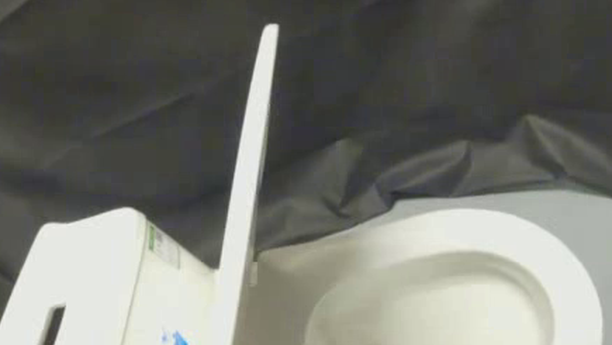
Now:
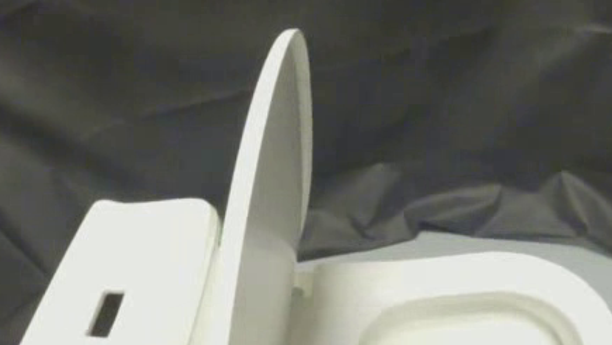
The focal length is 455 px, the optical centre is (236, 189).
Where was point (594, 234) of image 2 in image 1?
[573, 174]
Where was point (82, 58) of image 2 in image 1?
[24, 93]
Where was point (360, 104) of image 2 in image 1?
[298, 87]
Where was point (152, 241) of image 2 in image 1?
[91, 255]
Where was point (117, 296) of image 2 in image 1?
[60, 309]
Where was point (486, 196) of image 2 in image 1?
[453, 154]
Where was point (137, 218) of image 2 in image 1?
[79, 236]
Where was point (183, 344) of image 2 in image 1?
[115, 342]
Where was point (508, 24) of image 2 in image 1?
out of view
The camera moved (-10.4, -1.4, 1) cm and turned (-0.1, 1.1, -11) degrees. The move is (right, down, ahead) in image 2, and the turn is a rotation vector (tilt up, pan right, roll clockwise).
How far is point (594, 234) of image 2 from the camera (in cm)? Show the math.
In image 1: (573, 174)
Lens distortion: too large to triangulate
Estimated depth ≈ 83.1 cm
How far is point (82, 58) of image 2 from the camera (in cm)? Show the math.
In image 1: (24, 93)
Lens distortion: too large to triangulate
Estimated depth ≈ 88.0 cm
